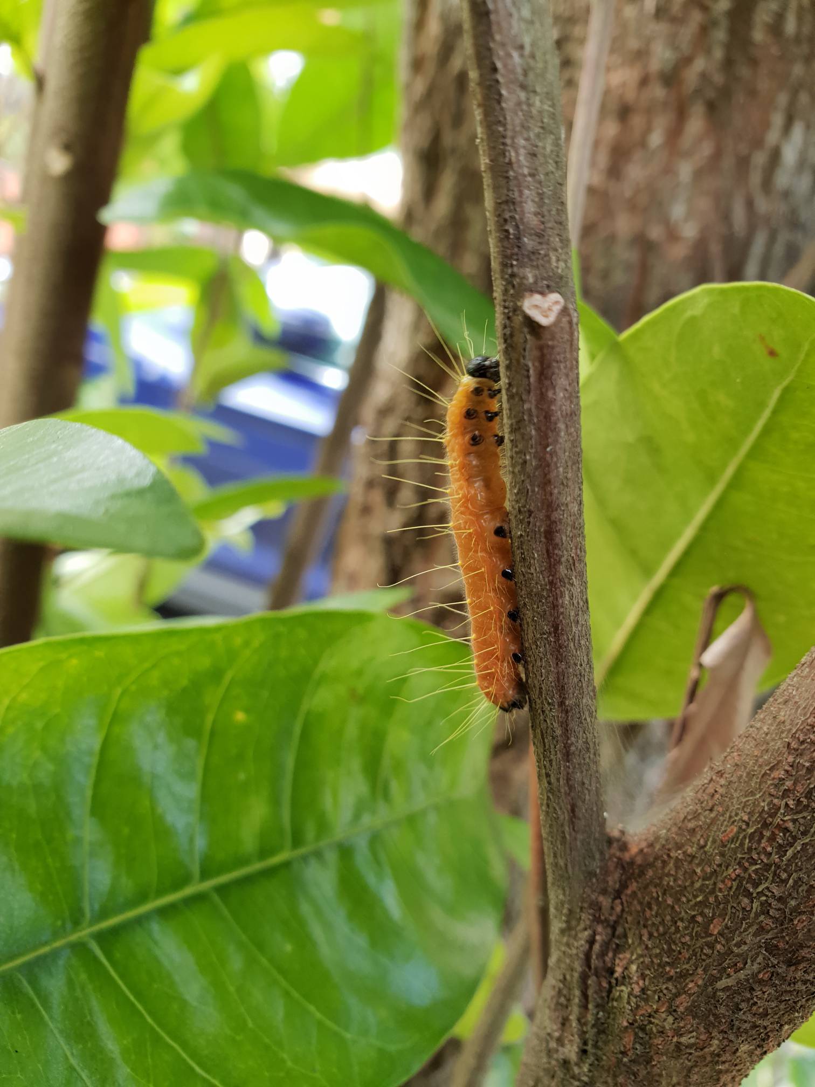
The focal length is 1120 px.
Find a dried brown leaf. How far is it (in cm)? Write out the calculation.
Location: (718, 692)
Endpoints: (675, 791), (751, 598)
Size in the image = sqrt((751 - 675)^2 + (791 - 598)^2) = 207 px
True size ≈ 2.3 cm
Distance from the camera = focal length * true size / size in the image = 1120 * 2.3 / 207 = 12.4 cm
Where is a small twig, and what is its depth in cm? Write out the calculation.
Location: (327, 463)
Endpoints: (282, 606), (382, 287)
Size in the image = sqrt((382 - 282)^2 + (606 - 287)^2) = 334 px
True size ≈ 6.9 cm
Distance from the camera = focal length * true size / size in the image = 1120 * 6.9 / 334 = 23.1 cm
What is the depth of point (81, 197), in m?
0.15
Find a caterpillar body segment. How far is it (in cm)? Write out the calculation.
Location: (486, 531)
Endpoints: (469, 362), (502, 708)
Size in the image = sqrt((502 - 469)^2 + (708 - 362)^2) = 348 px
True size ≈ 3.6 cm
Distance from the camera = focal length * true size / size in the image = 1120 * 3.6 / 348 = 11.6 cm
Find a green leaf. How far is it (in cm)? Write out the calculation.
Location: (314, 236)
Endpoints: (128, 190), (490, 304)
Size in the image = sqrt((490 - 128)^2 + (304 - 190)^2) = 380 px
True size ≈ 5.0 cm
Distance from the camera = focal length * true size / size in the image = 1120 * 5.0 / 380 = 14.7 cm
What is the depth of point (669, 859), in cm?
9.9
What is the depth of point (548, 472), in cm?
8.8
